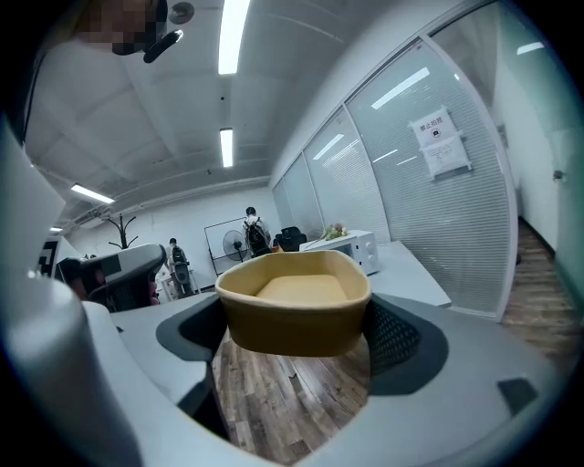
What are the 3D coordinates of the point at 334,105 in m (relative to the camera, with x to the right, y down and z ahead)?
(0.543, -1.638, 1.390)

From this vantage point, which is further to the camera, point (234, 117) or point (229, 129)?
point (234, 117)

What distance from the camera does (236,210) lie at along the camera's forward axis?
426.4 centimetres

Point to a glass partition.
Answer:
(429, 181)

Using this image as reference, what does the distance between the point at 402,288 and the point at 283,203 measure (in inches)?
143.36

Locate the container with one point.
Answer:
(295,300)

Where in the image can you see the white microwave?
(345, 248)

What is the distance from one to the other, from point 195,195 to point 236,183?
1472 mm

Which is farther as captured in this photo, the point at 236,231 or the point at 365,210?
the point at 236,231

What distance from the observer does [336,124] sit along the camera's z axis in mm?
1503

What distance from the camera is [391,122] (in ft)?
3.097

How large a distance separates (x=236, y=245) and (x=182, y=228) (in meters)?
1.959

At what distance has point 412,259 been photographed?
30.46 inches

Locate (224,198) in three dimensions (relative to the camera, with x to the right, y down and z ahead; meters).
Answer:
(-2.212, -1.058, 4.178)

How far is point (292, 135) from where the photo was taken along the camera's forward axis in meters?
2.448

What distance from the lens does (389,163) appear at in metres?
1.134

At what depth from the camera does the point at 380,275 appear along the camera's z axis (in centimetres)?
76.3

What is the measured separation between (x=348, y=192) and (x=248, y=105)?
8.823ft

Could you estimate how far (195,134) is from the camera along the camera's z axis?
248.2 centimetres

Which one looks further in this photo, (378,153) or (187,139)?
(187,139)
